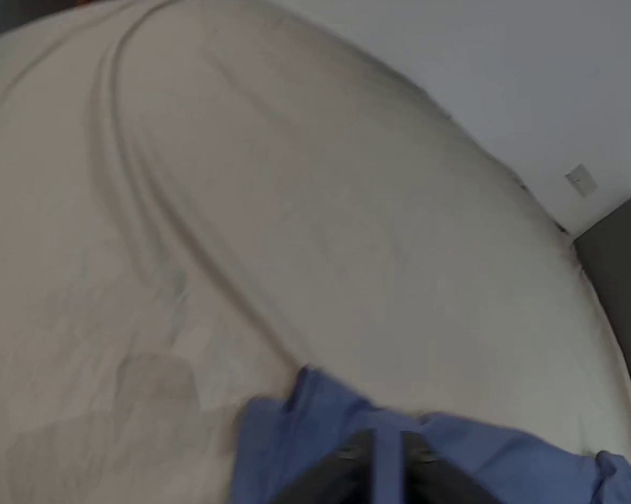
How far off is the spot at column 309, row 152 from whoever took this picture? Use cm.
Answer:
39.3
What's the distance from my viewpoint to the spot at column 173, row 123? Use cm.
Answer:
31.0
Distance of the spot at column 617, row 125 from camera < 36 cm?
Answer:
Nope
